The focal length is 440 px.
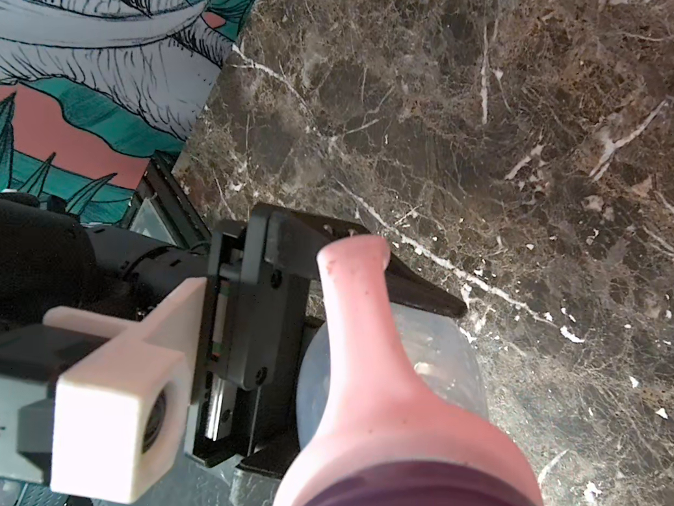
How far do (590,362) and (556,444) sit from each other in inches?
2.81

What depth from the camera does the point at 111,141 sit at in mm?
700

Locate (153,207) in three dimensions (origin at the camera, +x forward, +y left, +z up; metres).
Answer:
(0.738, 0.271, 0.058)

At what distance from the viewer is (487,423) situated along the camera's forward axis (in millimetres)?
92

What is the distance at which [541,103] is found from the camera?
375mm

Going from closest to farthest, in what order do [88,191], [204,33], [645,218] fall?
[645,218]
[204,33]
[88,191]

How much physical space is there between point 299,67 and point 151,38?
0.21 metres

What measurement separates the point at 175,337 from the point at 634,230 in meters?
0.33

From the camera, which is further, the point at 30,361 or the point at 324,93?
the point at 324,93

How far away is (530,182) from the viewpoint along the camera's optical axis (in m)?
0.37

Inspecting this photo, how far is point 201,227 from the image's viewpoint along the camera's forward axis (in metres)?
0.66

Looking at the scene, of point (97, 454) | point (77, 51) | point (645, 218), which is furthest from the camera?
point (77, 51)

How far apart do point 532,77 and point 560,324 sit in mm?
203

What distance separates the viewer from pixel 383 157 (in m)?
0.48

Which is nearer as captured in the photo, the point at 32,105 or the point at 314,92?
the point at 314,92

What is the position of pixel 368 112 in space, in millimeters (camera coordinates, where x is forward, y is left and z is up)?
(496, -38, 138)

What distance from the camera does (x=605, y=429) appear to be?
1.003ft

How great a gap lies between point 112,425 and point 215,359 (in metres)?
0.08

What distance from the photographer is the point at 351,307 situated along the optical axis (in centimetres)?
11.5

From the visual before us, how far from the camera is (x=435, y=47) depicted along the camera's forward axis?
450mm

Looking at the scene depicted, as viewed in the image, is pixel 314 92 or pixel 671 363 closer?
pixel 671 363

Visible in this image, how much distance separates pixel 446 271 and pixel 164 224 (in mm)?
473

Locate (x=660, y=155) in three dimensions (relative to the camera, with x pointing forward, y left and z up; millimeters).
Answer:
(310, -247, 70)
